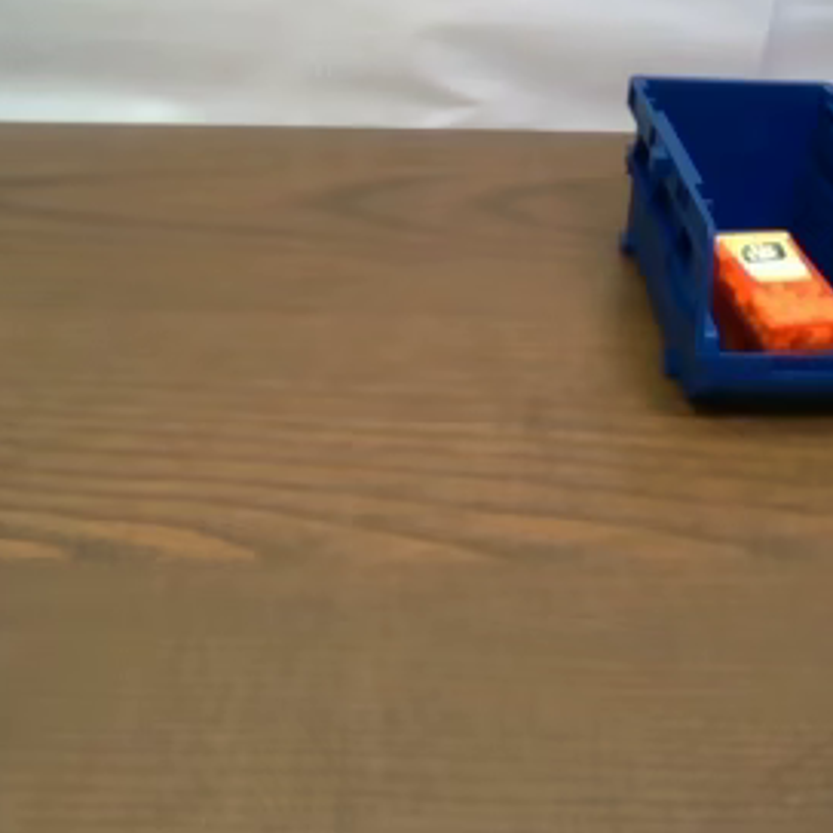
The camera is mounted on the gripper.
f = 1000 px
The orange candy is roughly 0.044 metres across.
In camera coordinates, the orange candy has a depth of 0.371 metres.
